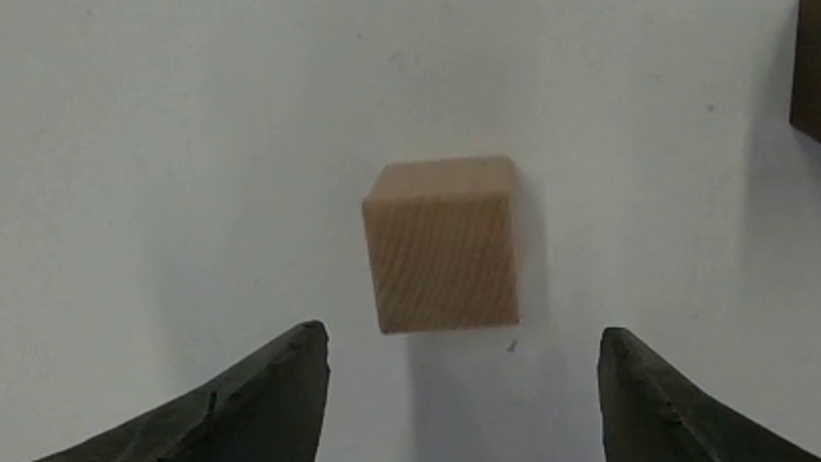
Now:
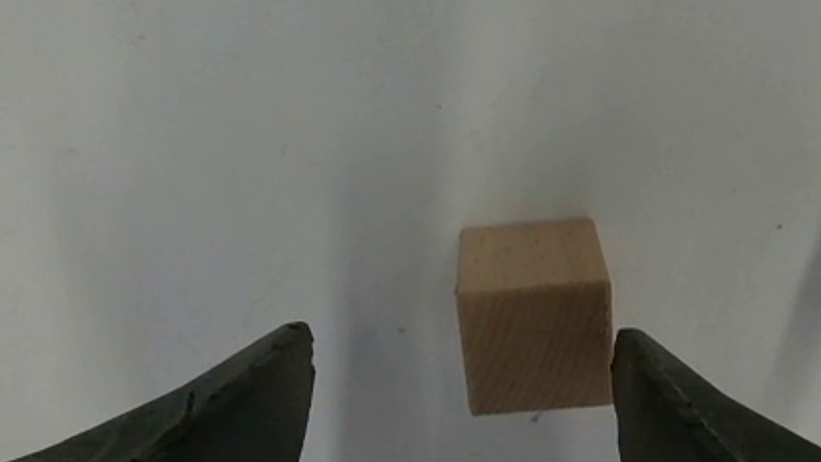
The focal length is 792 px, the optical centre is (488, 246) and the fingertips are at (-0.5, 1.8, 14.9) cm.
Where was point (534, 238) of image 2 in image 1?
[452, 164]
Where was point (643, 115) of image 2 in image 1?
[550, 15]
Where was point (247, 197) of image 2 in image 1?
[200, 151]
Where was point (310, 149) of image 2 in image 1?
[247, 95]
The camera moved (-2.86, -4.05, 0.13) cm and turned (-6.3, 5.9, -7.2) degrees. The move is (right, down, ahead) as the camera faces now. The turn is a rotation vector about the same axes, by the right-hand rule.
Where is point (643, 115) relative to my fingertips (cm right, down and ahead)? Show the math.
Match in image 1: (550, 15)
Lens distortion: small
Corrected for the turn = (550, 15) rotated by (6.3, -5.9, 7.2) degrees = (504, -77)
Parallax in y = -77 - 115 = -192 px
Pixels from centre = -77 - 246 = -323 px
Depth = (focal length * move down - pixels from centre * move ahead) / parallax = (792 * (-4.05) - (-323) * 0.13) / (-192) = (-3207.6 - (-41.99)) / (-192) = -3165.61 / (-192) = 16.5 cm
Right of the camera = (x - centre x) * depth / focal length = (643 - 488) * 16.5 / 792 = 3.2 cm
Down from the camera = (y - centre y) * depth / focal length = (115 - 246) * 16.5 / 792 = -2.7 cm
From the fingertips = (right, down, depth) - fingertips = (3.2, -2.7, 16.5) - (-0.5, 1.8, 14.9) = (3.7, -4.5, 1.6) cm
Would closing now pinch that exact spot? no
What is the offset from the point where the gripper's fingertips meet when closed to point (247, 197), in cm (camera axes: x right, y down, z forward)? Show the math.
Match in image 1: (200, 151)
Lens distortion: small
Corrected for the turn = (200, 151) rotated by (6.3, -5.9, 7.2) degrees = (117, 11)
Parallax in y = 11 - 197 = -186 px
Pixels from centre = 11 - 246 = -235 px
Depth = (focal length * move down - pixels from centre * move ahead) / parallax = (792 * (-4.05) - (-235) * 0.13) / (-186) = (-3207.6 - (-30.55)) / (-186) = -3177.05 / (-186) = 17.1 cm
Right of the camera = (x - centre x) * depth / focal length = (247 - 488) * 17.1 / 792 = -5.2 cm
Down from the camera = (y - centre y) * depth / focal length = (197 - 246) * 17.1 / 792 = -1.1 cm
From the fingertips = (right, down, depth) - fingertips = (-5.2, -1.1, 17.1) - (-0.5, 1.8, 14.9) = (-4.7, -2.9, 2.2) cm
Would closing now pinch that exact spot? no
